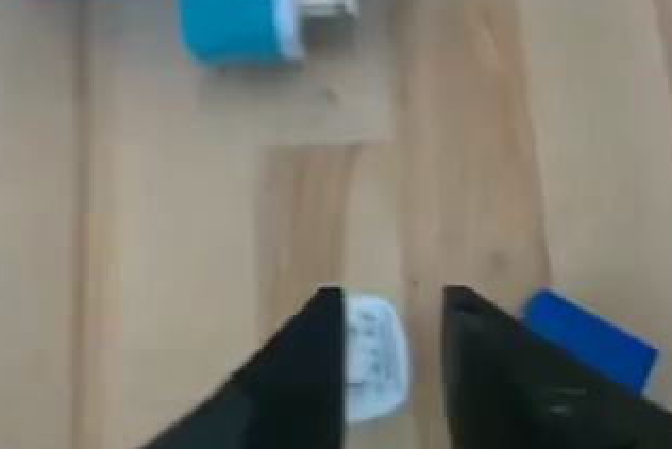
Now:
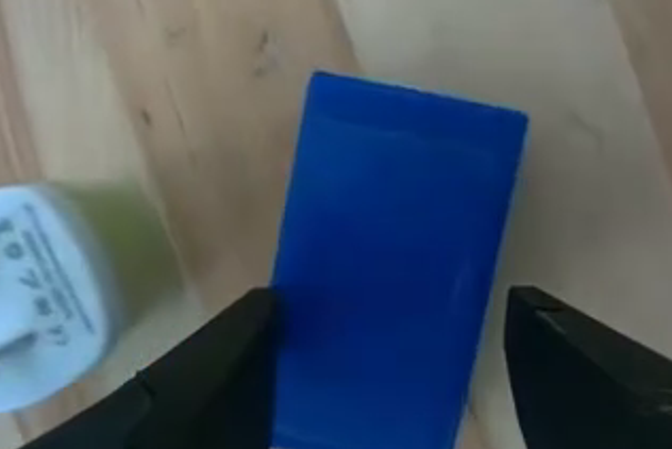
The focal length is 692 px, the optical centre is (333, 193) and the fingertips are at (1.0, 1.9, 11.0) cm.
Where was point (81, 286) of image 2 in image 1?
[401, 361]
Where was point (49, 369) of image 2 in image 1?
[368, 405]
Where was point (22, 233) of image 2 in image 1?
[378, 322]
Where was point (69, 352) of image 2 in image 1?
[381, 398]
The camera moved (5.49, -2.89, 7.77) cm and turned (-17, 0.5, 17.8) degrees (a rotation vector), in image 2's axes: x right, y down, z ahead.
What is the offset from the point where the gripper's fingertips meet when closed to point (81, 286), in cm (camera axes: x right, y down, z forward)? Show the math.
Same point in image 1: (401, 361)
Lens distortion: small
Corrected for the turn = (401, 361) rotated by (17, -0.5, -17.8) degrees = (409, 129)
Disparity in x = 409 - 81 = 328 px
Pixels from centre = 409 - 333 = 76 px
Depth = (focal length · move right - pixels from centre · move ahead) / disparity = (692 · 5.49 - 76 · 7.77) / 328 = (3799.08 - 590.52) / 328 = 3208.56 / 328 = 9.8 cm
Right of the camera = (x - centre x) · depth / focal length = (81 - 333) · 9.8 / 692 = -3.6 cm
Down from the camera = (y - centre y) · depth / focal length = (286 - 193) · 9.8 / 692 = 1.3 cm
From the fingertips = (right, down, depth) - fingertips = (-3.6, 1.3, 9.8) - (1.0, 1.9, 11.0) = (-4.6, -0.6, -1.2) cm
Between the fingers? maybe
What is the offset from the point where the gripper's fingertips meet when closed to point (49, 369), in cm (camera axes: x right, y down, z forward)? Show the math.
Same point in image 1: (368, 405)
Lens distortion: small
Corrected for the turn = (368, 405) rotated by (17, -0.5, -17.8) degrees = (390, 178)
Disparity in x = 390 - 49 = 341 px
Pixels from centre = 390 - 333 = 57 px
Depth = (focal length · move right - pixels from centre · move ahead) / disparity = (692 · 5.49 - 57 · 7.77) / 341 = (3799.08 - 442.89) / 341 = 3356.19 / 341 = 9.8 cm
Right of the camera = (x - centre x) · depth / focal length = (49 - 333) · 9.8 / 692 = -4.0 cm
Down from the camera = (y - centre y) · depth / focal length = (369 - 193) · 9.8 / 692 = 2.5 cm
From the fingertips = (right, down, depth) - fingertips = (-4.0, 2.5, 9.8) - (1.0, 1.9, 11.0) = (-5.0, 0.6, -1.2) cm
Between the fingers? no
